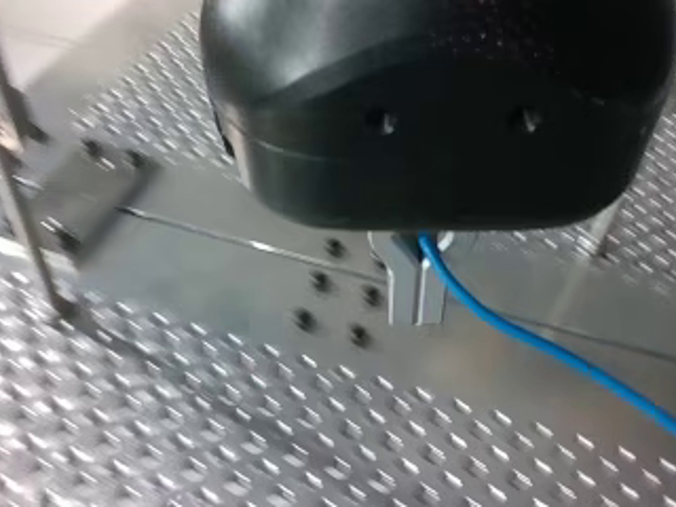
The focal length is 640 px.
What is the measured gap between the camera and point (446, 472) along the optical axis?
0.951ft

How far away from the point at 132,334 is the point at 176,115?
0.658 feet

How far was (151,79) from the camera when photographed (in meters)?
0.504

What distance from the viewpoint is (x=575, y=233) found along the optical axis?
1.378 feet

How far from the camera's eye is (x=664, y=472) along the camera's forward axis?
11.83 inches

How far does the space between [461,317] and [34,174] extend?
0.278m

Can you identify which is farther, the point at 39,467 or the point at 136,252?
the point at 136,252

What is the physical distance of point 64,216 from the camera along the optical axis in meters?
0.384

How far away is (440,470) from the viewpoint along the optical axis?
0.290 metres

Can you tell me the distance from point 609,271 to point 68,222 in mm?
328

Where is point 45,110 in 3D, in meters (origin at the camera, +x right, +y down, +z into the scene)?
(-0.203, -0.099, 0.461)

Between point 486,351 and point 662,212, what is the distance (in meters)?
0.196

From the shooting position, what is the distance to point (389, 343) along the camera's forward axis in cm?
34.1

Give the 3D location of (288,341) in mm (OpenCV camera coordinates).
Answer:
(-26, 46, 337)

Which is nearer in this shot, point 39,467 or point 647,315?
point 39,467

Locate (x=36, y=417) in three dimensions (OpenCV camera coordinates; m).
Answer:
(-0.135, 0.074, 0.295)

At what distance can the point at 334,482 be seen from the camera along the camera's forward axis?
28.1 cm

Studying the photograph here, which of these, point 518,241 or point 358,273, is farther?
point 518,241

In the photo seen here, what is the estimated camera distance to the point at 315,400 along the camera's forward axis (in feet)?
1.021

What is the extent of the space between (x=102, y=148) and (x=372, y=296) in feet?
0.686

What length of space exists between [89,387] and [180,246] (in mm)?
102

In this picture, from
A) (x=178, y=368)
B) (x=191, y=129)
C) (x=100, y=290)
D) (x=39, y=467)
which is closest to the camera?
(x=39, y=467)

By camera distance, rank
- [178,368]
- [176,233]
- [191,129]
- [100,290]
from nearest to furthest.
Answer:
[178,368]
[100,290]
[176,233]
[191,129]
